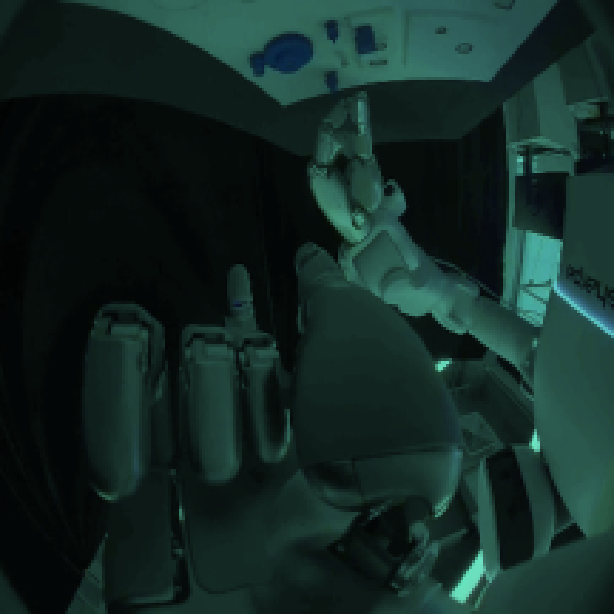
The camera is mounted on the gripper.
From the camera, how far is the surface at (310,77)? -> 273mm
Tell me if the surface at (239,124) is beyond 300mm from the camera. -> yes
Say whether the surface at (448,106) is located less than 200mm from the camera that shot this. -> no
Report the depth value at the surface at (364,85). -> 308mm
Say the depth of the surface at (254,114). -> 382mm
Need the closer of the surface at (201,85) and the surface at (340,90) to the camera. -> the surface at (201,85)
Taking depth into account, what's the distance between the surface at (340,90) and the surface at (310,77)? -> 84mm
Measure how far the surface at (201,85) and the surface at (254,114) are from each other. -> 167mm
